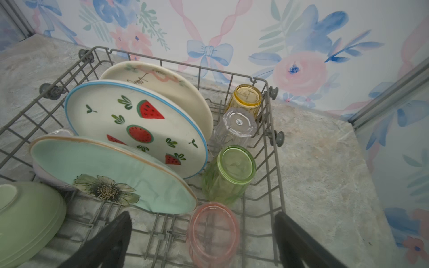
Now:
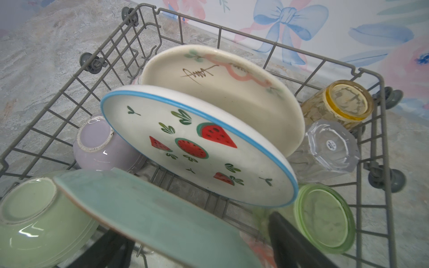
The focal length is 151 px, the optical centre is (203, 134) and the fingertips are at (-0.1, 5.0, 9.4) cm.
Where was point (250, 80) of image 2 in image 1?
[169, 80]
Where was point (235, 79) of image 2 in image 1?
[161, 81]
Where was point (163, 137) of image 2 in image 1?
[118, 131]
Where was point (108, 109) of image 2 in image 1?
[70, 110]
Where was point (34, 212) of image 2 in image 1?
out of view
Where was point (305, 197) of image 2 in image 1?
[224, 154]
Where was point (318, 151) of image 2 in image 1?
[230, 126]
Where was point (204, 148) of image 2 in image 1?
[147, 129]
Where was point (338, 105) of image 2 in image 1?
[241, 98]
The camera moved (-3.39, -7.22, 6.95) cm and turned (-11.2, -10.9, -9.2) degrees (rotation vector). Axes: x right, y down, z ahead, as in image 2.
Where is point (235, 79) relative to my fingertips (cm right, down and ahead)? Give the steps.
In image 1: (161, 81)
Lens distortion: small, but non-square pixels can throw off triangulation
Depth by eye ≈ 12.5 cm
Right of the camera ≈ 2.7 cm
Down from the camera ≈ -4.3 cm
From the fingertips = (right, down, depth) - fingertips = (2.7, -4.3, 12.5) - (-0.1, 5.0, 9.4) = (2.8, -9.3, 3.1) cm
Between the fingers? no
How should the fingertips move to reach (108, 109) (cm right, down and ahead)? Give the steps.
In image 1: (70, 110)
Lens distortion: small
With the camera's turn undone = (70, 110) rotated by (11.2, 10.9, 9.2) degrees = (115, 66)
Disparity in y = 66 - 109 = -43 px
Pixels from centre = 66 - 134 = -68 px
Depth = (focal length * move down - pixels from centre * move ahead) / disparity = (151 * (-7.22) - (-68) * 6.95) / (-43) = (-1090.22 - (-472.6)) / (-43) = -617.62 / (-43) = 14.4 cm
Right of the camera ≈ -9.1 cm
Down from the camera ≈ -2.2 cm
From the fingertips = (right, down, depth) - fingertips = (-9.1, -2.2, 14.4) - (-0.1, 5.0, 9.4) = (-9.0, -7.2, 5.0) cm
Between the fingers? no
